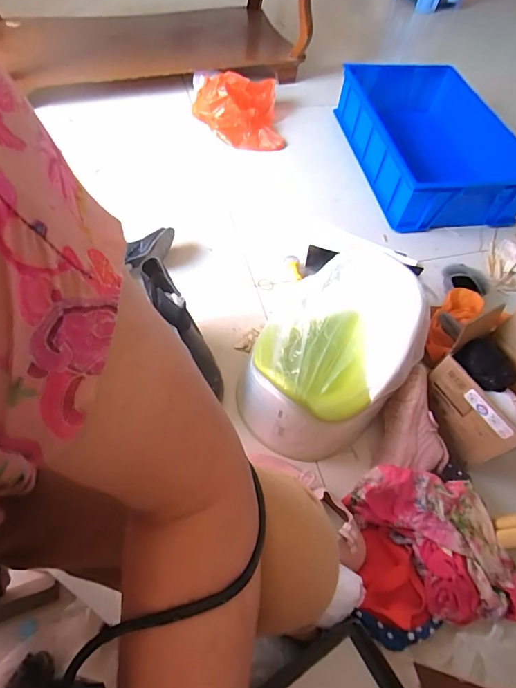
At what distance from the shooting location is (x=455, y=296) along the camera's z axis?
883mm

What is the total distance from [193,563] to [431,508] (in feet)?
1.907

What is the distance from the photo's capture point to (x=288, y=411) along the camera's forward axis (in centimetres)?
69.0

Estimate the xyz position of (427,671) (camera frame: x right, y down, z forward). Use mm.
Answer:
(200, 387, 507)

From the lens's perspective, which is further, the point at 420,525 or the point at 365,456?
the point at 365,456

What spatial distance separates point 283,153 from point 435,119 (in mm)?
583

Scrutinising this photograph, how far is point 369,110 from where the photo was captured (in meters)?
1.244

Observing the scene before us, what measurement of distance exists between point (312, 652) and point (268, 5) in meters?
2.186

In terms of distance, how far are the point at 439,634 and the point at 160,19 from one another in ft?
7.159

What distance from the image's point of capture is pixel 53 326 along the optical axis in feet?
0.419

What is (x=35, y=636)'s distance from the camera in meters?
0.617

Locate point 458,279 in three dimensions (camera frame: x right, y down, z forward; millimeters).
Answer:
(473, -156, 960)

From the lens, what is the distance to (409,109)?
57.73 inches

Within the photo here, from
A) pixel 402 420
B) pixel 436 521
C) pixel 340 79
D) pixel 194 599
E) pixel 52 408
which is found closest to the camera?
pixel 52 408

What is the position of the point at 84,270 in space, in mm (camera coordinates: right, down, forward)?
(-57, -24, 128)

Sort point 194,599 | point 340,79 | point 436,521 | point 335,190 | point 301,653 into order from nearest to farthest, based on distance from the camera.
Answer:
point 194,599 → point 301,653 → point 436,521 → point 335,190 → point 340,79

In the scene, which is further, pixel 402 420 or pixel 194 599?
pixel 402 420

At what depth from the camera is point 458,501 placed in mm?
698

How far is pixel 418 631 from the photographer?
2.112ft

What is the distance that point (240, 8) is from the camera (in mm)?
1715

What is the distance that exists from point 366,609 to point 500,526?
25.3cm

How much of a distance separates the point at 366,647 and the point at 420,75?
5.307ft
